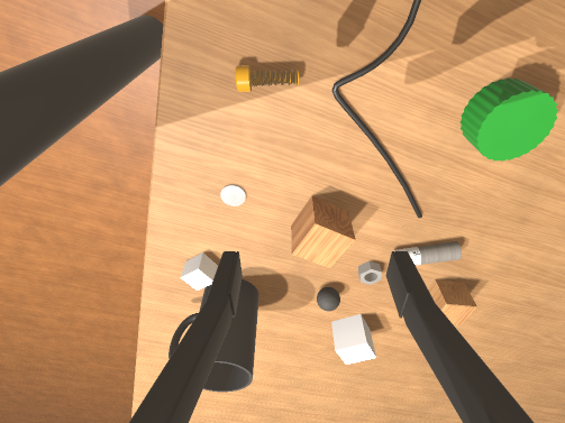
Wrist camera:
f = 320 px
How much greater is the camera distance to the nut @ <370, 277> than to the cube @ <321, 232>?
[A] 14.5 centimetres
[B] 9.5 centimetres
B
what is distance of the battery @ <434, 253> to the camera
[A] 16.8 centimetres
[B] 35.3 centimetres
B
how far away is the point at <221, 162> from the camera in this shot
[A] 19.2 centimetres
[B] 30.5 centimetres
B
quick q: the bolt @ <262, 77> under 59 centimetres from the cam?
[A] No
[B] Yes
B
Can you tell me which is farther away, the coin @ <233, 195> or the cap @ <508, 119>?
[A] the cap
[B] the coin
B
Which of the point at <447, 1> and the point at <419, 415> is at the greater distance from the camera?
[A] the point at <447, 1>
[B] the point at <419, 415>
B
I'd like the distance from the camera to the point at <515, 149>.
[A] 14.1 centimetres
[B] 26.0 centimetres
B
